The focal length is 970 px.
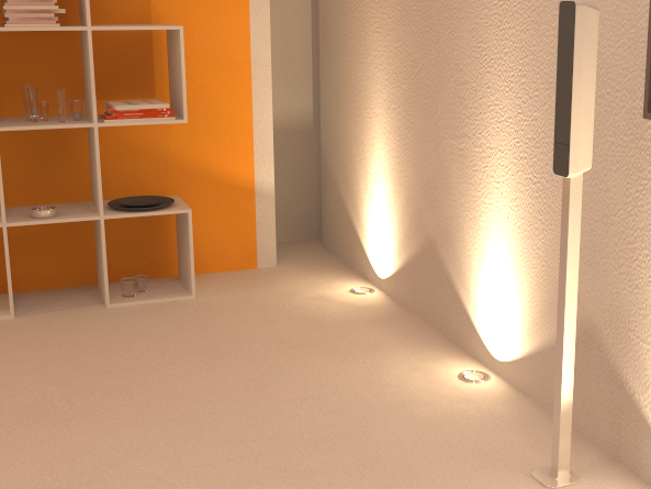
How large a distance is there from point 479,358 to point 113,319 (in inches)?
62.6

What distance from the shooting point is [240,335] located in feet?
13.0

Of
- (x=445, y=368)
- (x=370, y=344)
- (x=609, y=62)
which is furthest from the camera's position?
(x=370, y=344)

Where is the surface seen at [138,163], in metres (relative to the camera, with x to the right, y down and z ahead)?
(-0.88, -0.38, 4.66)

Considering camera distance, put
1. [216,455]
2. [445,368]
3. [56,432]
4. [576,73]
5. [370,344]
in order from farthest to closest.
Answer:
[370,344]
[445,368]
[56,432]
[216,455]
[576,73]

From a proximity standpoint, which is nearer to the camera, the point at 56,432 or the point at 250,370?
the point at 56,432

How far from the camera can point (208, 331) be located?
159 inches

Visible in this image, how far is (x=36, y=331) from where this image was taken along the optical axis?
13.4ft

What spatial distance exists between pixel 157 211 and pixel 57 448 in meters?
1.54

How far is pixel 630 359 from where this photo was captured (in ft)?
8.87

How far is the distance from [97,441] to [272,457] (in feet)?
1.85

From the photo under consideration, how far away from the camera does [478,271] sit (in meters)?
3.58

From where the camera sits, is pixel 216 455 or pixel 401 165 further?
pixel 401 165

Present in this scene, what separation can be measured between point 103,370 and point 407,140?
154cm

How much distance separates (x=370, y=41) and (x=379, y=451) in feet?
7.01

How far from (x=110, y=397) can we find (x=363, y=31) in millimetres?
2067

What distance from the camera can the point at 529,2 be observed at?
305 centimetres

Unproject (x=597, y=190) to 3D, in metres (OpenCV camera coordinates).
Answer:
(0.79, -0.16, 2.78)

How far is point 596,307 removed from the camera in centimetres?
285

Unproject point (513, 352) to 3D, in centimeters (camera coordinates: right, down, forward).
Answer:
(66, 38, 337)

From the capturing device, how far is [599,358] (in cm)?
285

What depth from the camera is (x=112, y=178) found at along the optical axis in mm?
4642

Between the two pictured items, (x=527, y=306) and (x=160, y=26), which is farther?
(x=160, y=26)
